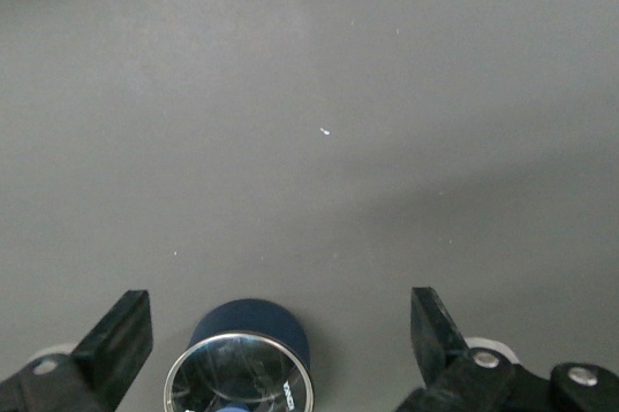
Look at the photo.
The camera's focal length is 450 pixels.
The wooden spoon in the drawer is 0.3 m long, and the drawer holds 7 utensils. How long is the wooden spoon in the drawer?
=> The wooden spoon is 0.3 m long.
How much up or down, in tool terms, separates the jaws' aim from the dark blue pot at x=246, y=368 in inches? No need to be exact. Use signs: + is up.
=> -9
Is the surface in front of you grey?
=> Yes, the surface is grey.
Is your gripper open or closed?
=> Your gripper is open.
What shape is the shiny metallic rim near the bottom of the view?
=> The metallic rim is round.
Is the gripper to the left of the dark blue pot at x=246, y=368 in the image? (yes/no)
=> No
